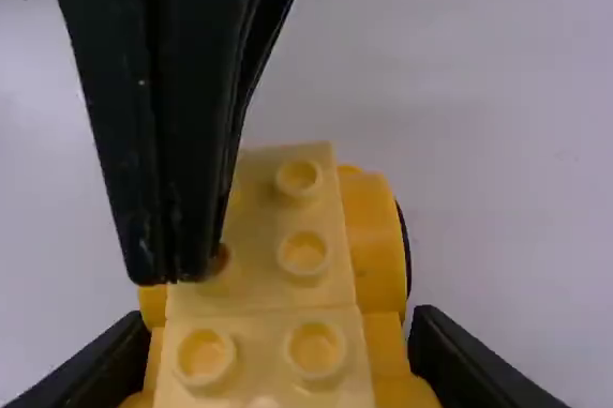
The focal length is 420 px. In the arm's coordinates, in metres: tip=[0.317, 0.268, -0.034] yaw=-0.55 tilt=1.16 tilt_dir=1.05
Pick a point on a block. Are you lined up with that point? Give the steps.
Block: at (284, 369)
Spot straight below the gripper: (285, 333)
Gap right in the picture ≈ 0.003 m
Gap up in the picture ≈ -0.016 m
Picture right, in the arm's axes = (cos(yaw), sin(yaw)) = (cos(-0.55), sin(-0.55)) = (0.853, -0.523)
Picture up, in the arm's axes = (-sin(yaw), cos(yaw)) = (0.523, 0.853)
Move = gap right × picture right + gap up × picture up = 0.003 × (0.853, -0.523) + (-0.016) × (0.523, 0.853) = (-0.006, -0.015) m
New position = tip + move = (0.317, 0.268) + (-0.006, -0.015) = (0.311, 0.253) m
Distance to move = √((-0.006)² + (-0.015)²) = 0.016 m
Lined up (within 0.02 m)? 0.016 < 0.02, so yes
